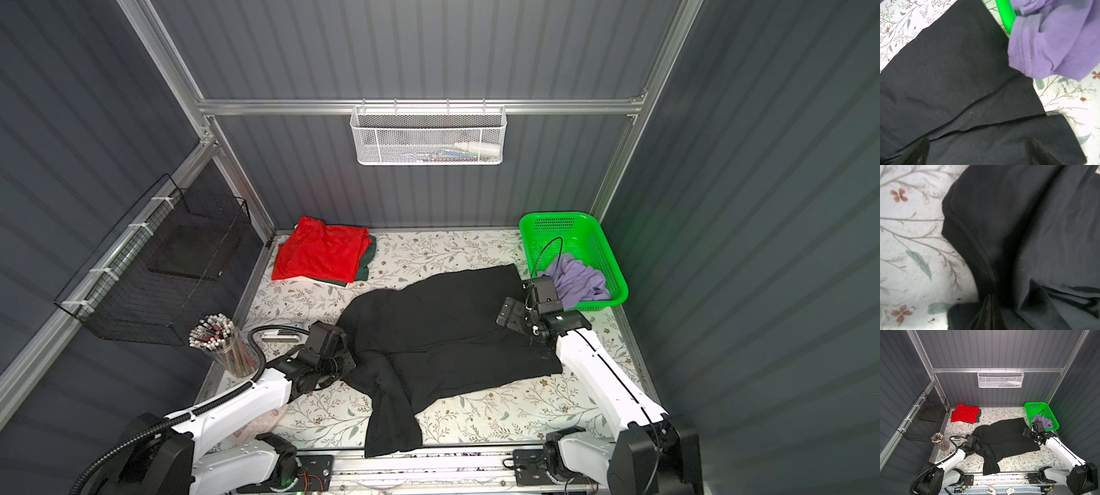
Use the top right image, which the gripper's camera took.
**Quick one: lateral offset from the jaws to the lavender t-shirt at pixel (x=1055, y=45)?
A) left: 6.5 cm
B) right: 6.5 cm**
B) right: 6.5 cm

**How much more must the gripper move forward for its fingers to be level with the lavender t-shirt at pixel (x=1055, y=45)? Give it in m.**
0.024 m

